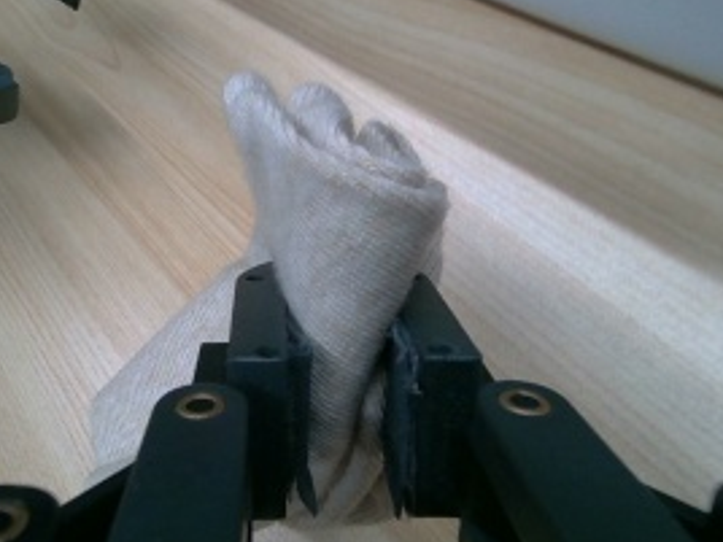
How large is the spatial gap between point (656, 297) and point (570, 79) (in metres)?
0.07

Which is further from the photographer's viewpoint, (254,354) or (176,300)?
(176,300)

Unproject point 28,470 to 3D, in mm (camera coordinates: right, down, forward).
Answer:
(-98, 59, 161)

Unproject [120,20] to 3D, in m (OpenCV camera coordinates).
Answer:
(-0.109, -0.113, 0.250)

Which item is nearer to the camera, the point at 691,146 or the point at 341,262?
the point at 341,262

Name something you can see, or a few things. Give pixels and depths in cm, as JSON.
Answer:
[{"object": "folded cloth", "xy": [343, 254], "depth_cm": 8.0}]

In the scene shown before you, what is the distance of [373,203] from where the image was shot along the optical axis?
7.7cm

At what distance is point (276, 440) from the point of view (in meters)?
0.07

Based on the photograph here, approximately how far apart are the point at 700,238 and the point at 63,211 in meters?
0.20

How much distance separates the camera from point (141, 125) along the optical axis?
216mm

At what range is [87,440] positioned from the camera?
0.16 m

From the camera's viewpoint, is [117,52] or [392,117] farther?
[117,52]

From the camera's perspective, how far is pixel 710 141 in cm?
16.2

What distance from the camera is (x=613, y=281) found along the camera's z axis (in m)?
0.15

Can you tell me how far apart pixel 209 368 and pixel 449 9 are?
168 mm

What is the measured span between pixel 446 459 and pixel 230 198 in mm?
135

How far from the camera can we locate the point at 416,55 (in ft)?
0.65

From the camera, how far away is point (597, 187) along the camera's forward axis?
163 mm
